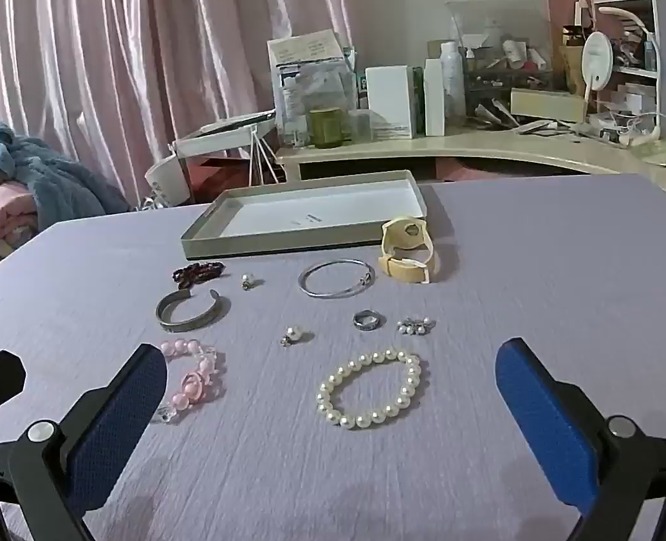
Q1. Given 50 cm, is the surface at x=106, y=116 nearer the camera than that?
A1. no

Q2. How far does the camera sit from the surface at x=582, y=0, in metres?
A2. about 0.767 m

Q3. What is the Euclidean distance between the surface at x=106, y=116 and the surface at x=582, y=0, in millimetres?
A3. about 1594 mm

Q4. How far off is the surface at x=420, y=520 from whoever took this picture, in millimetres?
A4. about 171 mm

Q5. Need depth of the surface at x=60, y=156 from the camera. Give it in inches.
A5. about 45.0 in

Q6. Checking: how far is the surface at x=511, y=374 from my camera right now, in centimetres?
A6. about 9.7 cm

